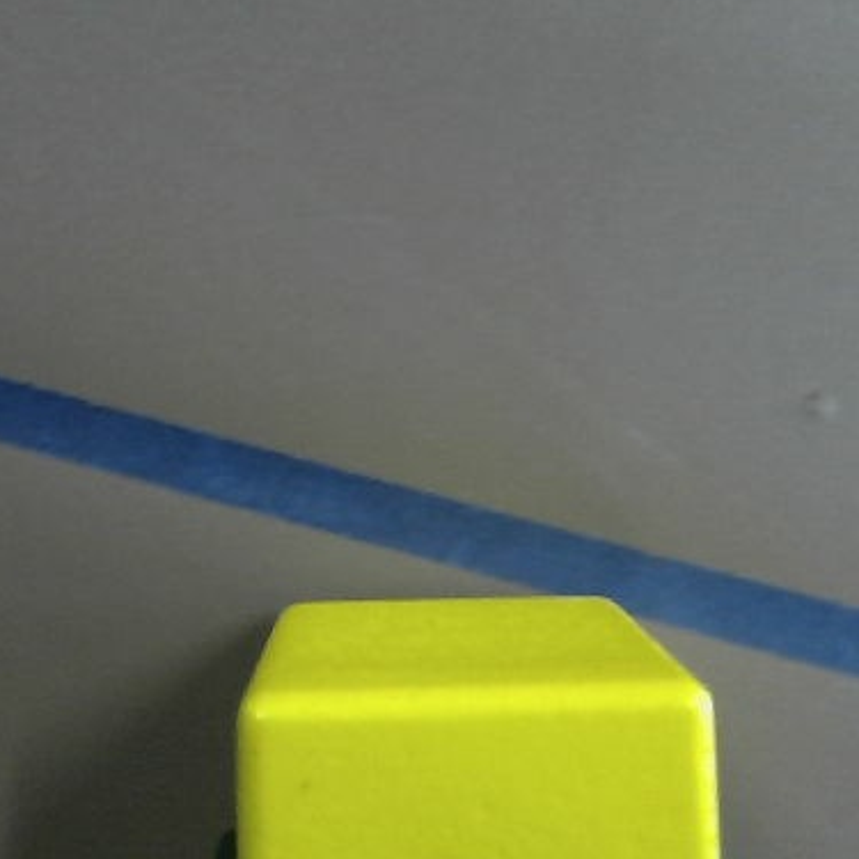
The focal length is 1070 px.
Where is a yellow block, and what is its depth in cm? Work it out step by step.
Position in the image: (463, 729)
Edges: (239, 729), (711, 729)
Size in the image = 711 - 239 = 472 px
True size ≈ 5.0 cm
Depth = focal length · true size / size in the image = 1070 · 5.0 / 472 = 11.3 cm
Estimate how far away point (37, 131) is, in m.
0.167
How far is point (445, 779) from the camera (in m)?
0.112
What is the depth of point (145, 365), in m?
0.164
